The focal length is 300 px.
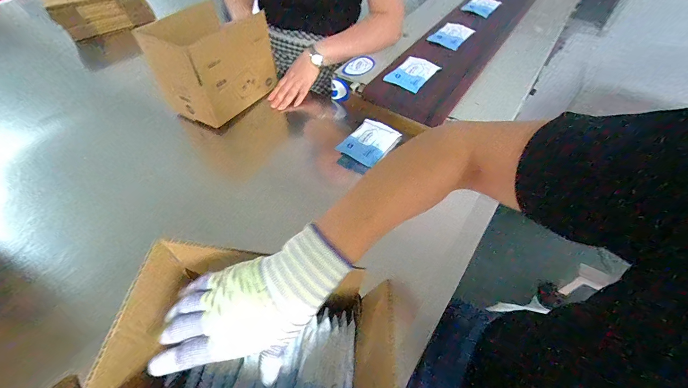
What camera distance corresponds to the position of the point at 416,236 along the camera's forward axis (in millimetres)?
520

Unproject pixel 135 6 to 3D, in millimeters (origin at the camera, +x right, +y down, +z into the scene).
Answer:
(-830, -747, 1208)

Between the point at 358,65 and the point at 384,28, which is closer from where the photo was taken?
the point at 358,65

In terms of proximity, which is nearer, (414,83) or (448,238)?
(448,238)

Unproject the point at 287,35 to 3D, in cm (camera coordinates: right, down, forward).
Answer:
(-19.5, -54.2, 103.8)

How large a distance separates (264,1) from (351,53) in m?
0.329

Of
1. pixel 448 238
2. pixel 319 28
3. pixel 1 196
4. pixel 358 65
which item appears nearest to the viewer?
pixel 448 238

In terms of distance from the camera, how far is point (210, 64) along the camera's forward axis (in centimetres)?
65.4

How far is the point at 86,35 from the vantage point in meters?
1.172

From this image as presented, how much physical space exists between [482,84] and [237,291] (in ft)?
1.855

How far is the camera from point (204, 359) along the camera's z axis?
24.8 centimetres

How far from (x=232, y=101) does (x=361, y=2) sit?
52.3 cm

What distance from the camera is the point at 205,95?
0.689m

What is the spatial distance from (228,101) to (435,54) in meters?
0.626

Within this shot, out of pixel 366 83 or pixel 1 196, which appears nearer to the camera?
pixel 366 83

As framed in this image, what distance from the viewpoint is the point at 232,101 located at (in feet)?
2.475

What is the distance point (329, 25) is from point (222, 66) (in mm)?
476

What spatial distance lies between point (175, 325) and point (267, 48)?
733mm

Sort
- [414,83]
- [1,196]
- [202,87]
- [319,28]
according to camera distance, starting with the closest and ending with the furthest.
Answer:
[202,87], [414,83], [319,28], [1,196]

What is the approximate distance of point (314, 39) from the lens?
3.423 ft

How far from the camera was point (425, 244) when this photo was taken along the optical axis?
0.521 meters

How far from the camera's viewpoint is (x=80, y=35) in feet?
3.824

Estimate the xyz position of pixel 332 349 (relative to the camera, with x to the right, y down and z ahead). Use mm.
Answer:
(-14, 184, 357)
